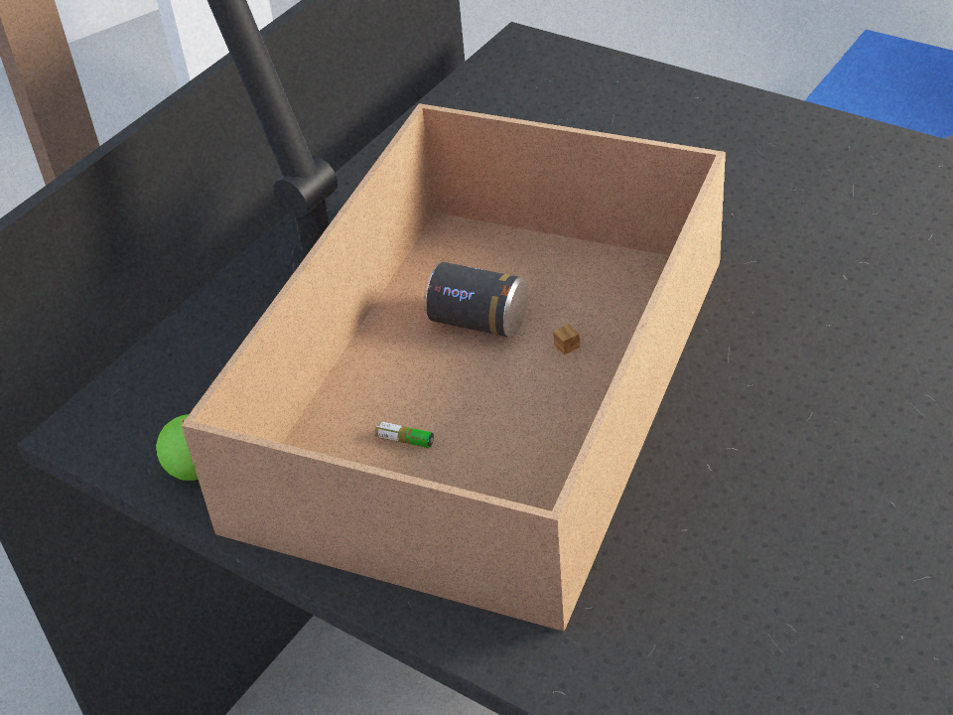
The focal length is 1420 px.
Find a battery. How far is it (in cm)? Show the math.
Position in the image: (404, 434)
Edges: (375, 428), (432, 440)
Apparent size = √((432 − 375)² + (440 − 428)²) = 58 px
Actual size ≈ 6.8 cm
Distance = focal length × actual size ÷ apparent size = 1420 × 6.8 ÷ 58 = 166.5 cm
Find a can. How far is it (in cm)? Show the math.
Position in the image: (476, 299)
Edges: (425, 288), (525, 309)
Apparent size = √((525 − 425)² + (309 − 288)²) = 102 px
Actual size ≈ 12.4 cm
Distance = focal length × actual size ÷ apparent size = 1420 × 12.4 ÷ 102 = 172.6 cm
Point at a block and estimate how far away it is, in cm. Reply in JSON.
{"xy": [566, 339], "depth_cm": 168.7}
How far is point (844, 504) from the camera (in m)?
1.503
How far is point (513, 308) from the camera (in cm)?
169.6
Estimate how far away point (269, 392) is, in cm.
157.3
